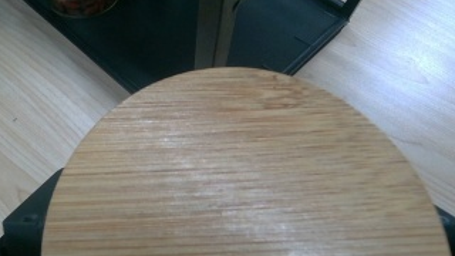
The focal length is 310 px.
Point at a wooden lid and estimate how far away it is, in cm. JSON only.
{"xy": [243, 216], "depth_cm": 5.1}
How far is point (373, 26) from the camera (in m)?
0.287
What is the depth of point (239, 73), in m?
0.060
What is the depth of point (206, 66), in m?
0.125
